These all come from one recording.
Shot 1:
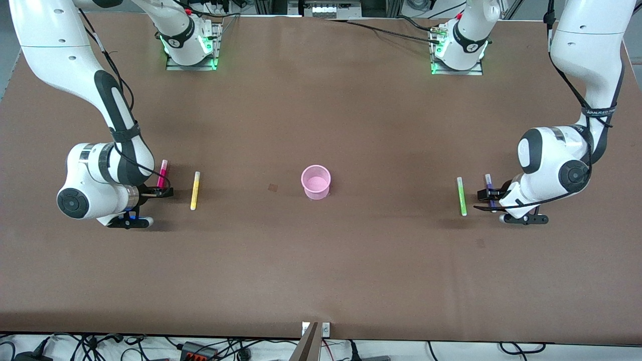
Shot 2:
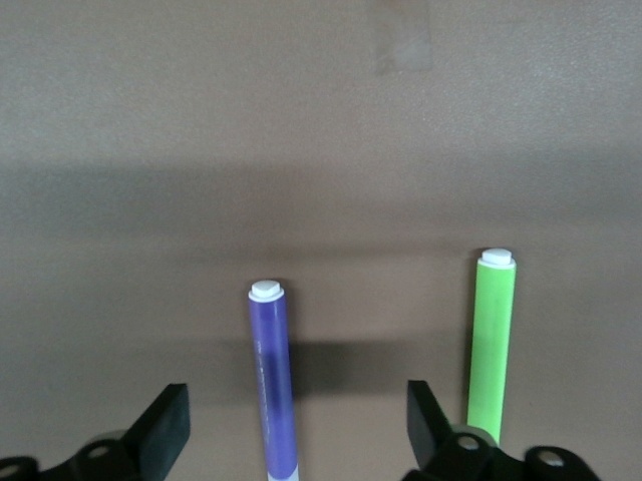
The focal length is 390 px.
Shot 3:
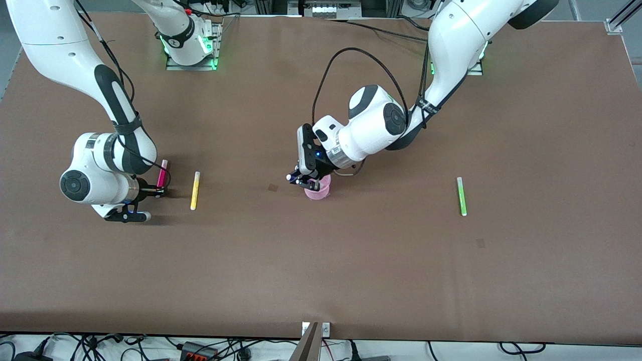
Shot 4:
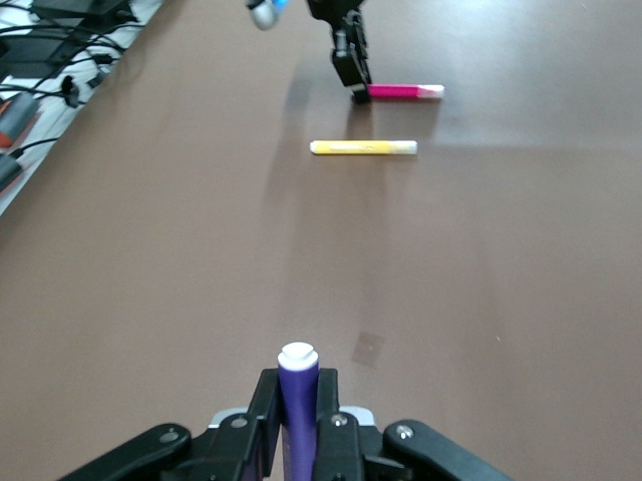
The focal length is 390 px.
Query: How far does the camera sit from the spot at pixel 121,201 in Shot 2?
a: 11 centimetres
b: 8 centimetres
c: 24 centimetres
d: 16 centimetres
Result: d
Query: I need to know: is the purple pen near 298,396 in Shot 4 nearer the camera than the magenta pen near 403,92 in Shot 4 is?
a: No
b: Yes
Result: b
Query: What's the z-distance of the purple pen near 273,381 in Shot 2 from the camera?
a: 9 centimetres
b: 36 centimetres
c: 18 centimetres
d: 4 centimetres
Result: c
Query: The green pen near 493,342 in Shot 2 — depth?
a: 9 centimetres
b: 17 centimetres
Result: b
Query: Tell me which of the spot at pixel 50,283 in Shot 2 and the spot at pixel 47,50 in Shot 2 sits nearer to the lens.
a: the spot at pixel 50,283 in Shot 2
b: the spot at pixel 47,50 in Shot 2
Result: b
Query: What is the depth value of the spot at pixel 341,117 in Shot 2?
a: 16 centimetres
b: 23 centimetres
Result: a
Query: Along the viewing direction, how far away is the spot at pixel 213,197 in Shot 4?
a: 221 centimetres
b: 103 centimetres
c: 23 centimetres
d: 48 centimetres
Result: d
